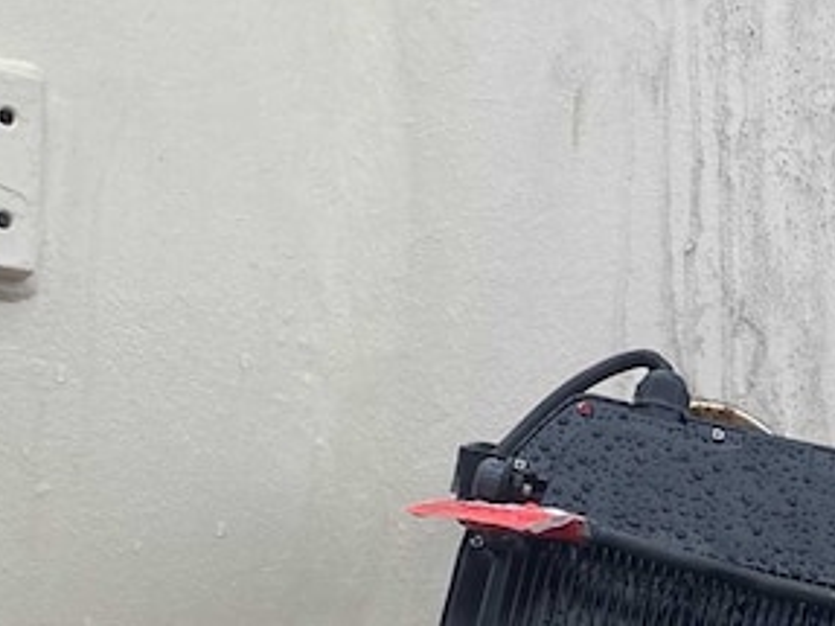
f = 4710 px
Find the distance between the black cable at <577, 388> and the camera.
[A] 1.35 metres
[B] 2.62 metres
B
